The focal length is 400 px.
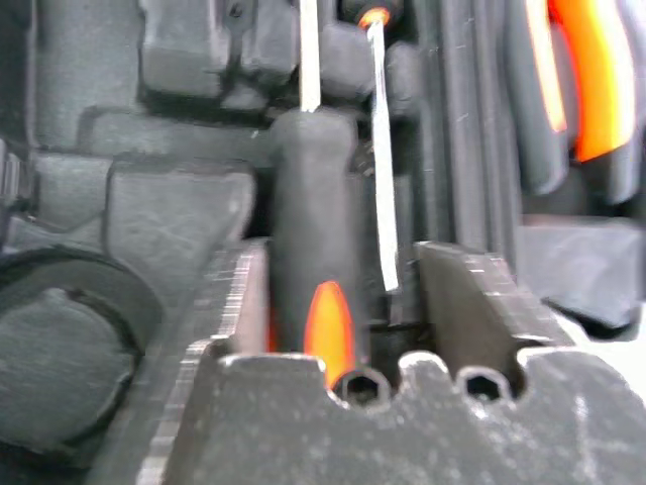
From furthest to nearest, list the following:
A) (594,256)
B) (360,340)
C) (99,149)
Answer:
(594,256) > (99,149) > (360,340)

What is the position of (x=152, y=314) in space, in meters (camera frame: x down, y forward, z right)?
(0.018, 0.094, -0.040)

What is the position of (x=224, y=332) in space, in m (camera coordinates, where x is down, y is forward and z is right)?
(0.013, 0.053, -0.013)

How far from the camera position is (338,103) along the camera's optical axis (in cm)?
11.9

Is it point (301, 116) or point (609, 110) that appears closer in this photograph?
point (301, 116)

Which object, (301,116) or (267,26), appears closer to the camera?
(301,116)

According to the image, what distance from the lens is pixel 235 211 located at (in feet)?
0.331

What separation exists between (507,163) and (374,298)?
0.059 metres

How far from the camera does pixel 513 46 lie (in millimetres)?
129

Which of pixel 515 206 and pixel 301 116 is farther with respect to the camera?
pixel 515 206

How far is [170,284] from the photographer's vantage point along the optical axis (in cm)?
9.4

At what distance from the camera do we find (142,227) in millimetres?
96

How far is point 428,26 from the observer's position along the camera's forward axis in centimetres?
12.6

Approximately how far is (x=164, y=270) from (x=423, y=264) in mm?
61

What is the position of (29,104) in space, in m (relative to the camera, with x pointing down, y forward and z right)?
(-0.035, 0.103, -0.076)

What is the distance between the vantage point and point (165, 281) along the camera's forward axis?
0.309 feet

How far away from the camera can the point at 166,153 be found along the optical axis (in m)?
0.111

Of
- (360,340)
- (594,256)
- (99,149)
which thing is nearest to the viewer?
(360,340)

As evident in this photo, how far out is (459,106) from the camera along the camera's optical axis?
0.396 ft

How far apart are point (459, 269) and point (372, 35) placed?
0.086 metres

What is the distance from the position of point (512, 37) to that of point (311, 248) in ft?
0.330

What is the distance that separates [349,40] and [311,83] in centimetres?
2.0

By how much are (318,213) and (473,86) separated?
0.070 metres
